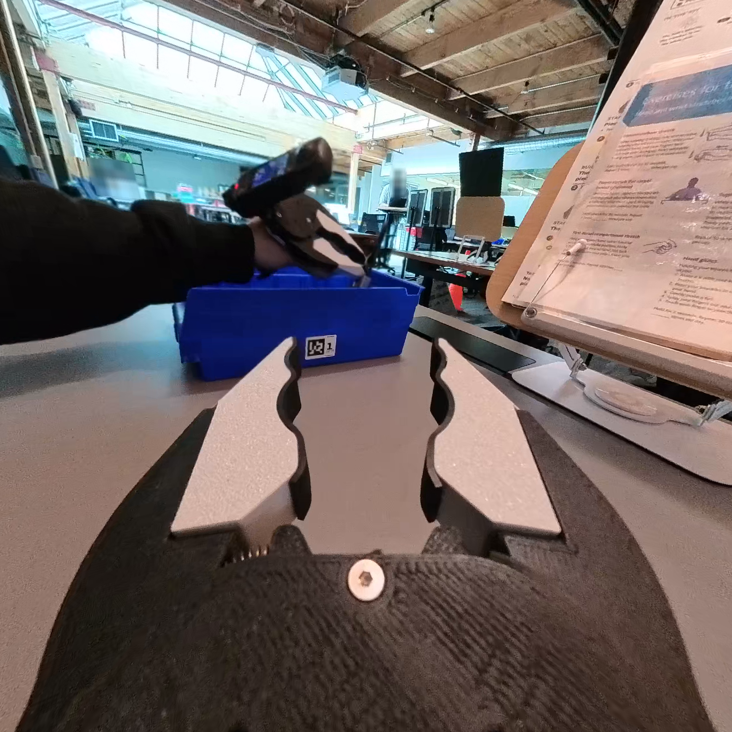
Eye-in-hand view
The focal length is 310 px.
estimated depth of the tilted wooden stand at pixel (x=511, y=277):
37 centimeters
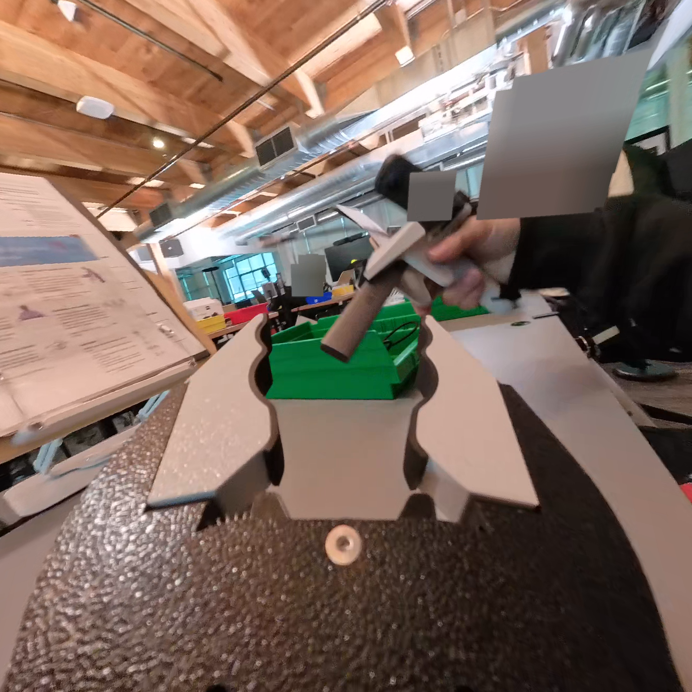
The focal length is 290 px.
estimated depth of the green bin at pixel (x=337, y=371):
42 centimeters
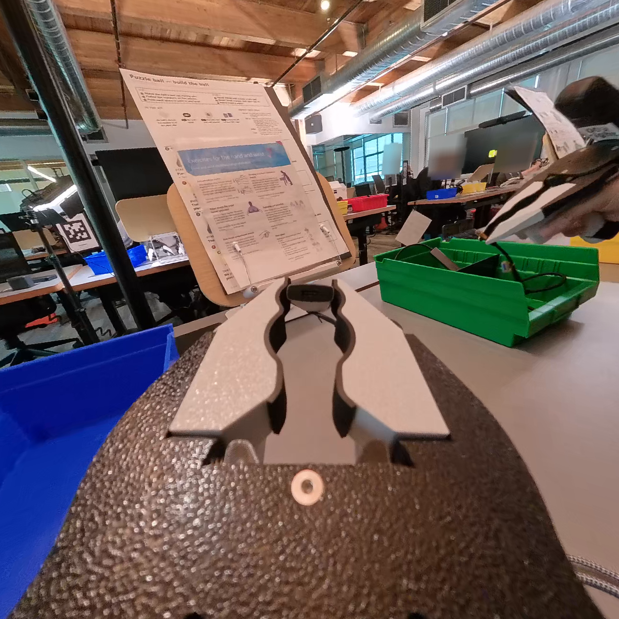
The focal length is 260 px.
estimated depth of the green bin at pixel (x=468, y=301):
39 centimeters
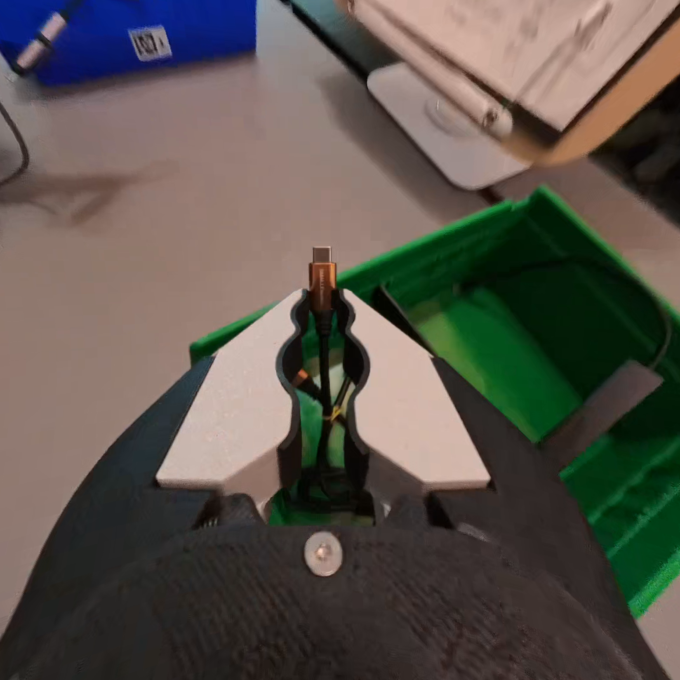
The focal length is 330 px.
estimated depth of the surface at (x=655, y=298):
22 centimeters
